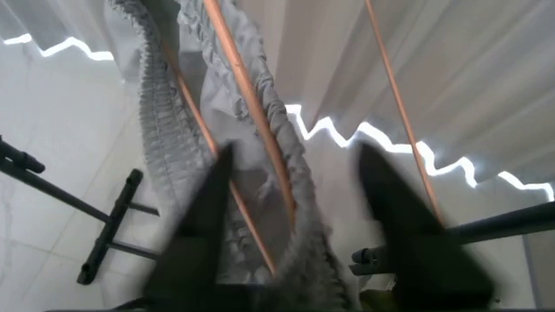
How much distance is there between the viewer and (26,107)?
3.645 ft

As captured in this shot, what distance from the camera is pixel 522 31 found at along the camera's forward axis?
69.9 cm

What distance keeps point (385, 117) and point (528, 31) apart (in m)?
0.515

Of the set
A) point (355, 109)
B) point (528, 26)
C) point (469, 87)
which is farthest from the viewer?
point (355, 109)

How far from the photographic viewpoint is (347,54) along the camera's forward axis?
2.842 ft

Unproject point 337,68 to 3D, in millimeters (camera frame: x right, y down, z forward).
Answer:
(190, -277, 904)

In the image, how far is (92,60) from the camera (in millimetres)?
1237

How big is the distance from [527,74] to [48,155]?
1.610 m

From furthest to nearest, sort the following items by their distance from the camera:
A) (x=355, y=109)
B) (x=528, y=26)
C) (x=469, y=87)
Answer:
(x=355, y=109), (x=469, y=87), (x=528, y=26)

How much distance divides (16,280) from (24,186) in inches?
12.61

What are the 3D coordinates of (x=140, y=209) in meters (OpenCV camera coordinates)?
(-0.496, 0.192, 1.013)

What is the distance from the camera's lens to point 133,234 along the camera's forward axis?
0.979 metres

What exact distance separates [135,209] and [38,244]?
317mm

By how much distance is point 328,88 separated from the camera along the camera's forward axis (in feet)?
3.257

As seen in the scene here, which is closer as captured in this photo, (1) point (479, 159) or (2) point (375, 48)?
(2) point (375, 48)

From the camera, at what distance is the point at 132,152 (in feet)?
3.601

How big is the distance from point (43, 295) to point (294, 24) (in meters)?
1.146

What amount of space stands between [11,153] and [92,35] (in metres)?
0.853

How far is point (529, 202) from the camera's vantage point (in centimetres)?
125.7

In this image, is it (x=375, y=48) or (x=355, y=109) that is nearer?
(x=375, y=48)

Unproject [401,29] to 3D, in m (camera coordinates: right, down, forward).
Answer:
(0.334, -0.342, 0.764)

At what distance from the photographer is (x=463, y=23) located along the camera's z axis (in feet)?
2.366
